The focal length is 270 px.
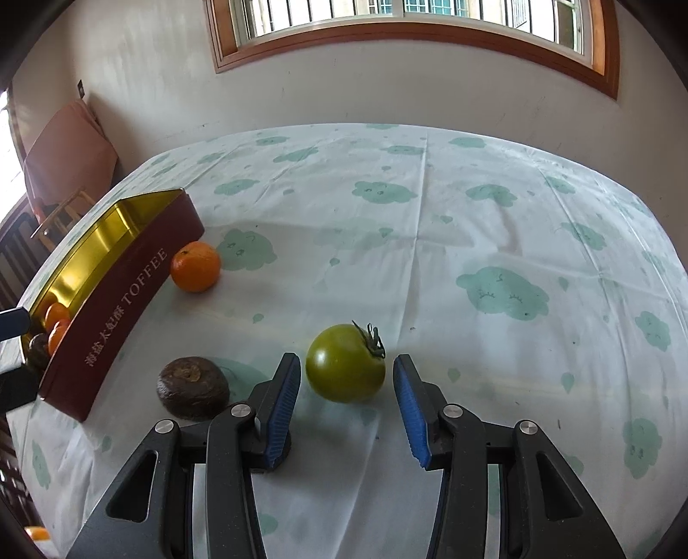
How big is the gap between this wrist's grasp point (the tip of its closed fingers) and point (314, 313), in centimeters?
4.5

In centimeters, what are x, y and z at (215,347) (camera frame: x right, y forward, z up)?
(-8.3, 15.2, -3.6)

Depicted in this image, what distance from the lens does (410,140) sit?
35.5 centimetres

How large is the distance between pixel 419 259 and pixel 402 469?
0.452 feet

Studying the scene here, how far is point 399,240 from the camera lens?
0.200m

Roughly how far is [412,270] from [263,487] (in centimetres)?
16.1

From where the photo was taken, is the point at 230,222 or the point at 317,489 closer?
the point at 317,489

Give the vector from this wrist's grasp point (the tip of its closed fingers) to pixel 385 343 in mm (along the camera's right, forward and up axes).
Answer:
(22, 16, 7)

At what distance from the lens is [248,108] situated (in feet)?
2.895

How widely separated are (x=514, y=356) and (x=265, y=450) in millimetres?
138

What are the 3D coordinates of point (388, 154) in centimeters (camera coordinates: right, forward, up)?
(5.9, 31.8, 18.3)

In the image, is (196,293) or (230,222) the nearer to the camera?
(196,293)

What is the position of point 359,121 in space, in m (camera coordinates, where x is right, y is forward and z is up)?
(0.054, 0.806, 0.608)

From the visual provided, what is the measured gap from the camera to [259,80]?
0.773m

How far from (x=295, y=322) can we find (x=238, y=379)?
49 millimetres

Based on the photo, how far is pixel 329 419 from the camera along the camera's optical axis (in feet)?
0.395

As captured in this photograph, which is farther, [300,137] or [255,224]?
[300,137]

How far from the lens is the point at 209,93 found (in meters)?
0.855

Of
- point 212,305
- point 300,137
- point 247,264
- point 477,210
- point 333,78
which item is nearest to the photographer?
point 212,305

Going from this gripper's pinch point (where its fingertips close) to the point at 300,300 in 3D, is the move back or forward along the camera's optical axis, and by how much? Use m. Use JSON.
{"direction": "forward", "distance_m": 0.041}

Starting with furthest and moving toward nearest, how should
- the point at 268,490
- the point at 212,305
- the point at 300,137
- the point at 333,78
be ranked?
the point at 333,78, the point at 300,137, the point at 212,305, the point at 268,490

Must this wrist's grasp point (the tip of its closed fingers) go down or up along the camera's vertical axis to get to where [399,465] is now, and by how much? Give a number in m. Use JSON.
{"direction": "down", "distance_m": 0.044}

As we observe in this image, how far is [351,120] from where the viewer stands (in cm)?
81.3

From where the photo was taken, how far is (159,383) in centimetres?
10.6

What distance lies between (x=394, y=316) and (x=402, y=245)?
6.6 cm

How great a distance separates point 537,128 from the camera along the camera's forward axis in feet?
1.844

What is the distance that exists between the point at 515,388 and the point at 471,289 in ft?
0.238
